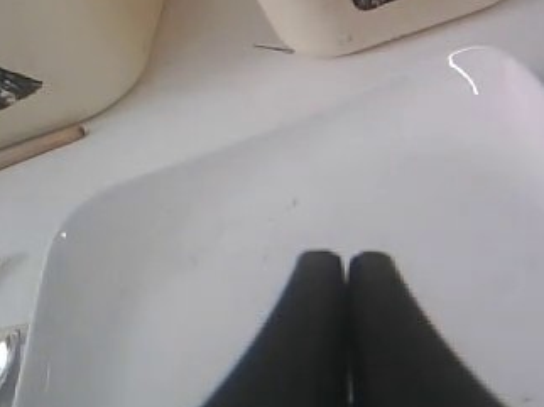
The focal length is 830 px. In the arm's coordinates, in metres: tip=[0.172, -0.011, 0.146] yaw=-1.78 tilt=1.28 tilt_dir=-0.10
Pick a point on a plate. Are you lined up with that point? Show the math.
Plate: pixel (505, 223)
Going straight down, the gripper lands: below the image
Error right in the image ≈ 0.014 m
Error up in the image ≈ 0.154 m
Image right, in the arm's axes = (cos(yaw), sin(yaw)) = (cos(-1.78), sin(-1.78)) = (-0.208, -0.978)
Image up, in the arm's axes = (-sin(yaw), cos(yaw)) = (0.978, -0.208)
Move = error right * image right + error up * image up = 0.014 * (-0.208, -0.978) + 0.154 * (0.978, -0.208) = (0.148, -0.046) m
New position = tip + move = (0.172, -0.011) + (0.148, -0.046) = (0.320, -0.057) m
Length of the move = sqrt(0.148^2 + (-0.046)^2) = 0.155 m
Lined up (within 0.02 m)? 0.155 >= 0.02, so no
